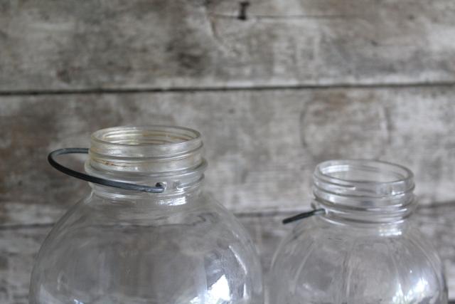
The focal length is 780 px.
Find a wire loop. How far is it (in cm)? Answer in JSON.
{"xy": [97, 179], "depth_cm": 46.4}
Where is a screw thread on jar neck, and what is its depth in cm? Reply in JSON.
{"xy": [148, 155], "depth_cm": 46.5}
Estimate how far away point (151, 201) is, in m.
0.475
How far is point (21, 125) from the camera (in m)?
0.613
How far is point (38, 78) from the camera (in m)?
0.605
